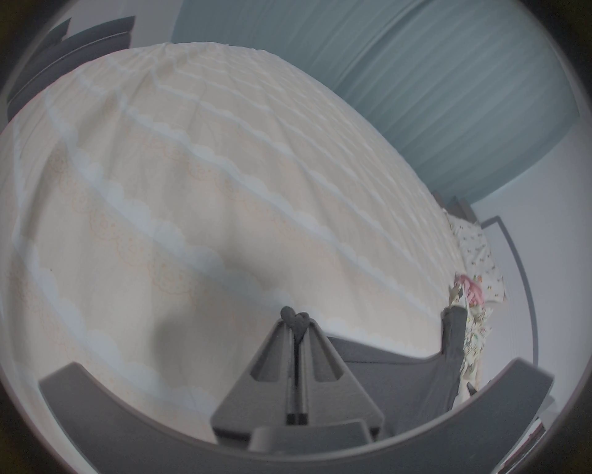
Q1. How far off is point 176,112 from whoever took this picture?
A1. I'd say 0.119 m.

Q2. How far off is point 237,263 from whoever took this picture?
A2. I'd say 0.101 m.

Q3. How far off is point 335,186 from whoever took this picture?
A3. I'd say 0.202 m.

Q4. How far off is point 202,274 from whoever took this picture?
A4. I'd say 0.086 m.

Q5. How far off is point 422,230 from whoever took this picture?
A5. I'd say 0.362 m.

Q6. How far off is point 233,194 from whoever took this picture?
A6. I'd say 0.119 m.

